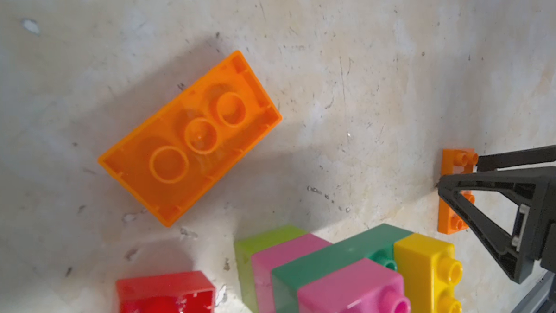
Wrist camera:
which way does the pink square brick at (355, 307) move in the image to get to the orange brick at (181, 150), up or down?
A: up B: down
A
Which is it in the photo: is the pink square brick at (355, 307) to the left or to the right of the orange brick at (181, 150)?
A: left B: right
B
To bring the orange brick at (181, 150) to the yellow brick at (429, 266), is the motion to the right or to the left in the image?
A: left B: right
B
